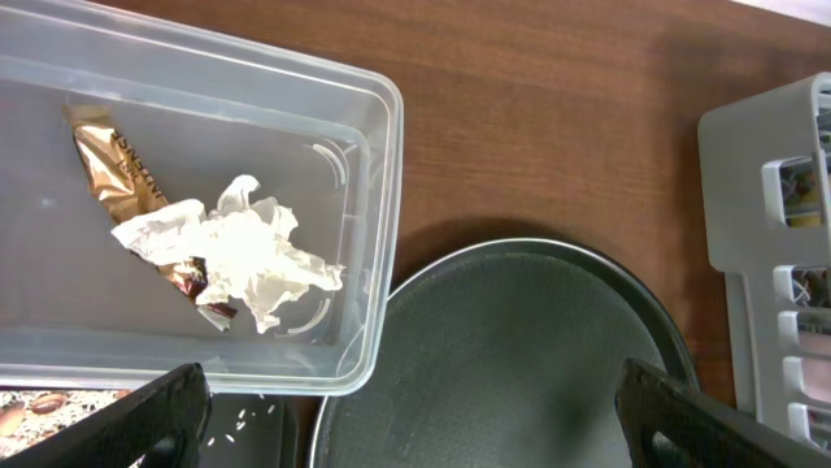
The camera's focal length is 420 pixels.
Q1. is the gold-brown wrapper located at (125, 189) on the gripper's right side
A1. No.

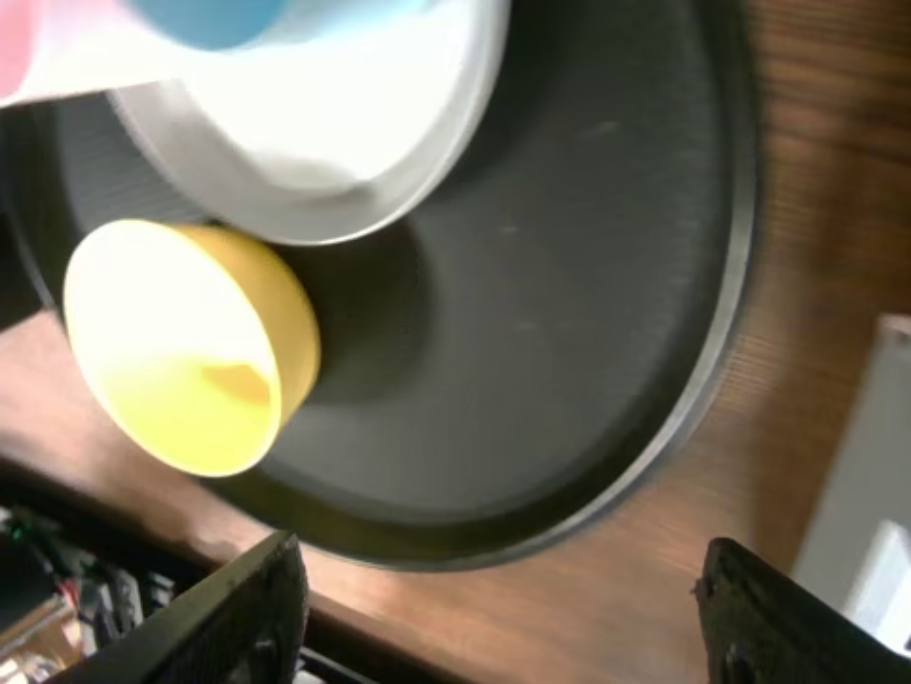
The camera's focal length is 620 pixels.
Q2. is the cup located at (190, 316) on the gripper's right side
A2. No.

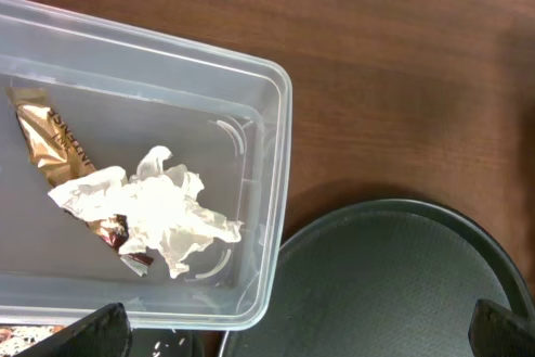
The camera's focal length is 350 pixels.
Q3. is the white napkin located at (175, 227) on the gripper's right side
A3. No.

